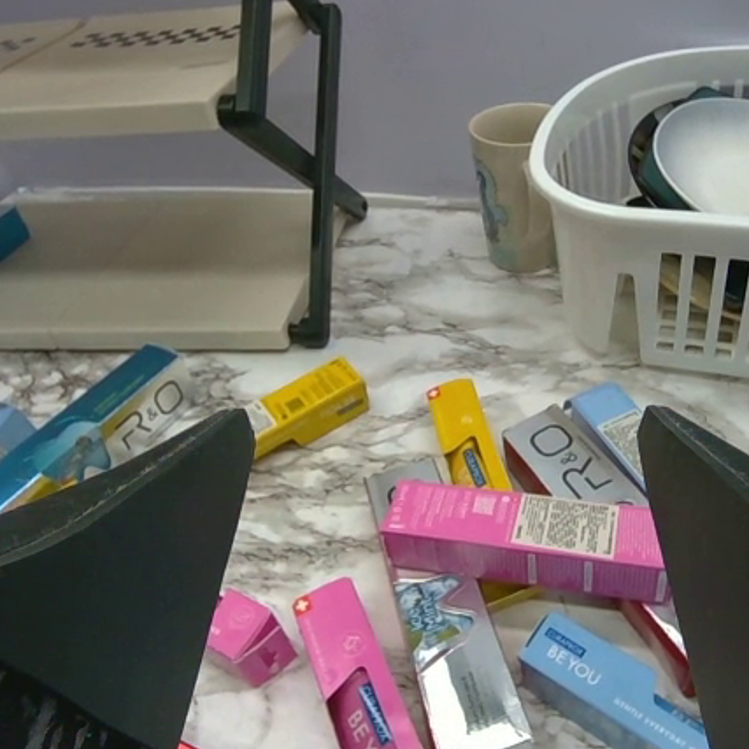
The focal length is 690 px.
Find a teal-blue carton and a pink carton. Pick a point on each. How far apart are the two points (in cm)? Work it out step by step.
Teal-blue carton: pixel (579, 672), depth: about 34.7 cm
Pink carton: pixel (493, 535), depth: about 37.2 cm
Gap in the image plane: about 7.6 cm
Depth gap = 37.2 - 34.7 = 2.5 cm
Distance = sqrt(gap in the image plane^2 + depth gap^2) = sqrt(7.6^2 + 2.5^2) = 8.0 cm
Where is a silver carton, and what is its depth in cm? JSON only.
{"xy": [474, 711], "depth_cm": 33.7}
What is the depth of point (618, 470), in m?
0.44
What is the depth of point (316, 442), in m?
0.53
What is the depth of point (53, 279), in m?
0.70
